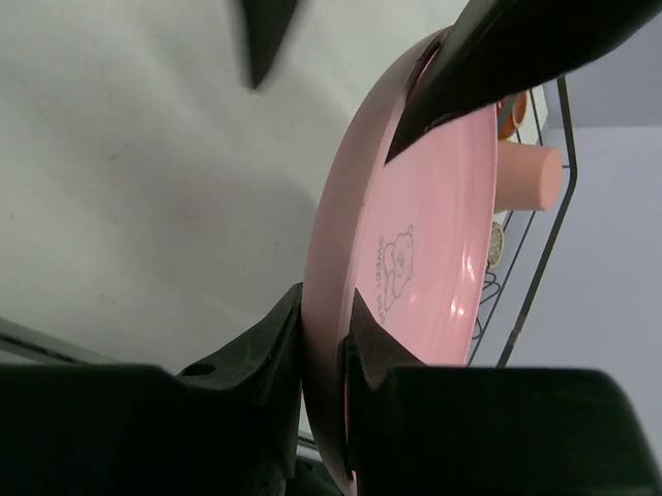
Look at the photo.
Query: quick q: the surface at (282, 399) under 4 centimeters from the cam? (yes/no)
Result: no
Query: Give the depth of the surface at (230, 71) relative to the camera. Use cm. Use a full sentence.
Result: The estimated depth of the surface at (230, 71) from the camera is 29.7 centimeters.
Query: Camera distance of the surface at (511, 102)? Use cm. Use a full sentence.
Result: Seen from the camera, the surface at (511, 102) lies at a depth of 45.9 centimeters.
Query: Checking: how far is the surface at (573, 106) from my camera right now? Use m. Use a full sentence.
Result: The surface at (573, 106) lies at roughly 0.764 meters from the camera.
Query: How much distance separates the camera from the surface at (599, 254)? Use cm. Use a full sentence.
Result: The distance between the lens and the surface at (599, 254) is 65.1 centimeters.
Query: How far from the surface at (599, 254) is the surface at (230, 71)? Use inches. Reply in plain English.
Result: Straight-line distance, the surface at (230, 71) to the surface at (599, 254): 24.8 inches.
